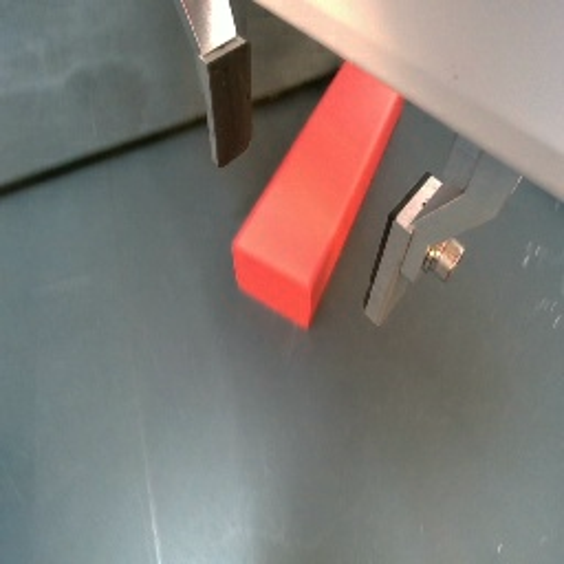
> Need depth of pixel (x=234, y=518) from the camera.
13.1 centimetres.
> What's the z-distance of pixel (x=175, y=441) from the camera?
14.4 centimetres.
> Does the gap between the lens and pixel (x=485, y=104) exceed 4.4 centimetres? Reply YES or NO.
YES.
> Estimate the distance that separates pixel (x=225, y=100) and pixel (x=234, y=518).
12.1 centimetres.
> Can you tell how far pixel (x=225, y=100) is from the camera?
13.5 centimetres.
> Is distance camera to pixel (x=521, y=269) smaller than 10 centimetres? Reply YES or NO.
NO.
